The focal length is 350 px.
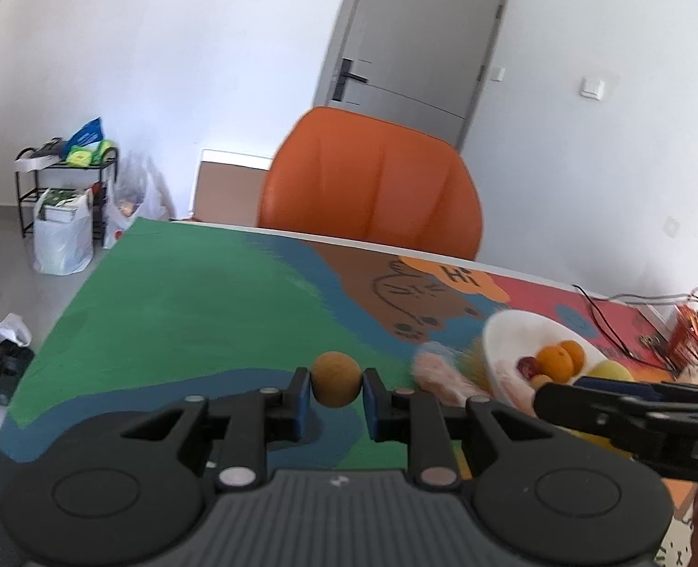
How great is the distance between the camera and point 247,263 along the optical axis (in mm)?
338

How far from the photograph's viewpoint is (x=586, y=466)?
0.052m

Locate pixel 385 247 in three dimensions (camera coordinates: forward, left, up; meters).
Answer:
(0.474, -0.050, 0.050)

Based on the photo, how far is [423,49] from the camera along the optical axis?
1.480 metres

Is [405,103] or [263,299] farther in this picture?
[405,103]

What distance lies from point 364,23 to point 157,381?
181.7 centimetres

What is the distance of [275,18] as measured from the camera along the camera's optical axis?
4.147ft

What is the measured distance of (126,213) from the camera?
53.93 inches

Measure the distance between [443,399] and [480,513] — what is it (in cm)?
19.9

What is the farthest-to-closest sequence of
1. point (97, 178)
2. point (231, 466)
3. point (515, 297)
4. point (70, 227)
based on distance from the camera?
point (97, 178), point (70, 227), point (515, 297), point (231, 466)

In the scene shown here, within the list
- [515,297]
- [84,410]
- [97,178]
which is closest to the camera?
[84,410]

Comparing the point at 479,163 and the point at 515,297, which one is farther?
the point at 479,163

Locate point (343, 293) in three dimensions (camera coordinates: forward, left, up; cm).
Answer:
(34.2, 0.6, -1.0)

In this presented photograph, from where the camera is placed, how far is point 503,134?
57.20 inches

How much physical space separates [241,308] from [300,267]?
101 millimetres

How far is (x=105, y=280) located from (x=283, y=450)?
21.7 centimetres

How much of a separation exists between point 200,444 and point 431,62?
6.443ft

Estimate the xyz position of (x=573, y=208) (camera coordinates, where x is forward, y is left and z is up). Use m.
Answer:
(1.049, -0.830, 0.282)

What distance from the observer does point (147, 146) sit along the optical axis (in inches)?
57.85

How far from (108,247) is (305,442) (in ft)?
5.794

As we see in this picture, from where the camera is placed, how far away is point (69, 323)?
19.5 centimetres

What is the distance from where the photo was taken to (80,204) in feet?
3.766

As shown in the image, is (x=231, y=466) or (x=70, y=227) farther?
(x=70, y=227)
